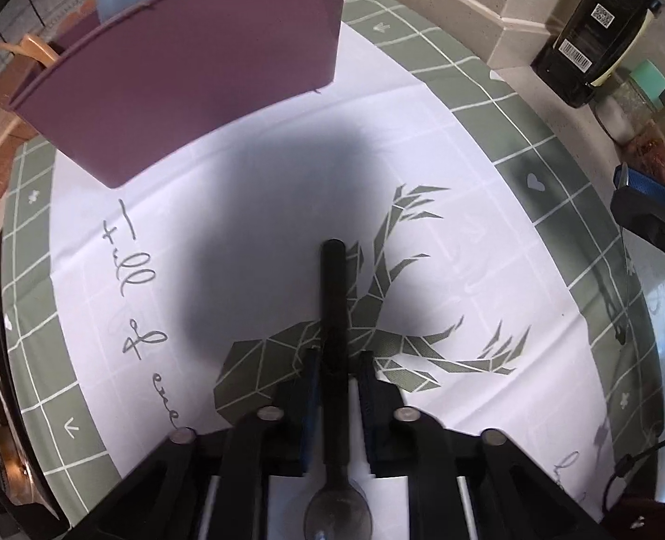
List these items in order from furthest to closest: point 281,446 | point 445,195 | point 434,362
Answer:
point 445,195 → point 434,362 → point 281,446

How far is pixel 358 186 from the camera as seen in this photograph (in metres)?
0.150

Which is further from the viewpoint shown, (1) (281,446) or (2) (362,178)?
(2) (362,178)

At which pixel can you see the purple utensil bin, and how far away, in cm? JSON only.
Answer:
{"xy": [185, 74], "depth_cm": 10.9}

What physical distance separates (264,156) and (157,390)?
141 mm

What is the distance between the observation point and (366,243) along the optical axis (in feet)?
0.467

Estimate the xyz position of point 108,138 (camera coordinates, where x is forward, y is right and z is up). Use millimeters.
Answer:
(112, -125, 75)

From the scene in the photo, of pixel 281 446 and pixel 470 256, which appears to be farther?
pixel 470 256

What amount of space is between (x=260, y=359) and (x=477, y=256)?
4.87 inches

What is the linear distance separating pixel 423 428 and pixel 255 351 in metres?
0.085

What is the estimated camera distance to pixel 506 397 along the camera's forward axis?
12.2 centimetres

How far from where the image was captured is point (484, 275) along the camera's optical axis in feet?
0.457

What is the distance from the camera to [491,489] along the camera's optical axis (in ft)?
0.147

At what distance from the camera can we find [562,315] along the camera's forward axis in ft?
0.435

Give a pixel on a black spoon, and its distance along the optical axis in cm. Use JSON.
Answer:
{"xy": [334, 321], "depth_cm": 12.9}

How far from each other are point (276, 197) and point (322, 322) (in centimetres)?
6.9

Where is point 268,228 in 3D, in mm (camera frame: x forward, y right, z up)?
(143, -32, 21)

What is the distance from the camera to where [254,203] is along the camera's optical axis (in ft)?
0.479

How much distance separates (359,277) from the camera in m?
0.138
